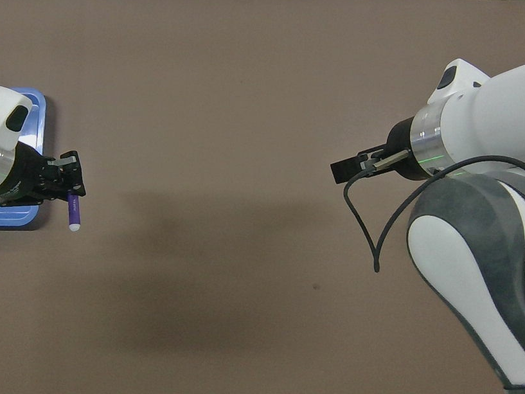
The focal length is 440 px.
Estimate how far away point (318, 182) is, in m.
0.88
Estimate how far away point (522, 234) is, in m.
0.31
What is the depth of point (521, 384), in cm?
31.1
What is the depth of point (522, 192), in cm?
33.1
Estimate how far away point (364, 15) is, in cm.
93.3
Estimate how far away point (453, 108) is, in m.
0.42
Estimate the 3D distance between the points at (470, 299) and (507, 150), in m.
0.13
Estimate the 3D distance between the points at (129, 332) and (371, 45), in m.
0.75
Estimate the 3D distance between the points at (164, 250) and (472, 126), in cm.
61.7
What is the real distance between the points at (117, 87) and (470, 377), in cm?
88.4
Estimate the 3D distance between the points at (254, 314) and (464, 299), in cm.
56.5
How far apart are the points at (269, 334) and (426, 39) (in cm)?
68.2
